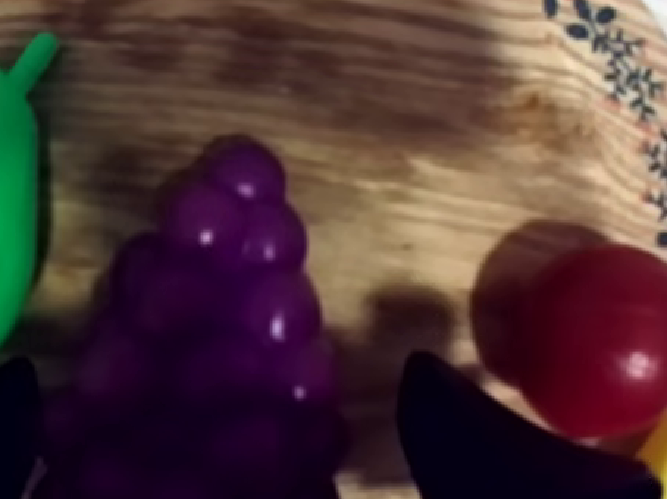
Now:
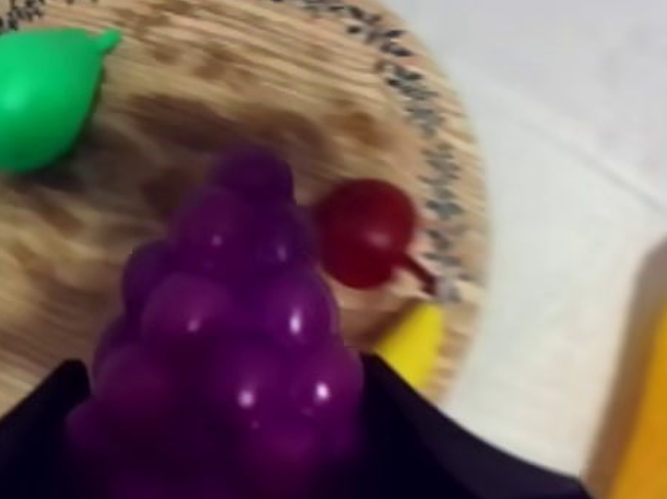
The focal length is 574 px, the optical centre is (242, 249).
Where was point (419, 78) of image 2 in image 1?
[615, 16]
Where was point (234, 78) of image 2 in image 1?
[297, 72]
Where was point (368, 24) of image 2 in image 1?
out of view
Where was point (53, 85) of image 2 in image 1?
out of view
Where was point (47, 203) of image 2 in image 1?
hidden
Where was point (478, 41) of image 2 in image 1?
out of view
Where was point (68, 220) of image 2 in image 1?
hidden
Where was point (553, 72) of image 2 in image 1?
out of view
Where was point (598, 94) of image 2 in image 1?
out of view
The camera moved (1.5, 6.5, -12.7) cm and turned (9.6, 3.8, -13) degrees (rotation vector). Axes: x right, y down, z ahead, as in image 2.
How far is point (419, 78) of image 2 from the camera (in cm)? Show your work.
Same point in image 1: (615, 16)
Lens distortion: too large to triangulate
Depth ~ 26.2 cm
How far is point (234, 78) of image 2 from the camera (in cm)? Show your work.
Same point in image 1: (297, 72)
Lens distortion: too large to triangulate
Depth ~ 26.7 cm
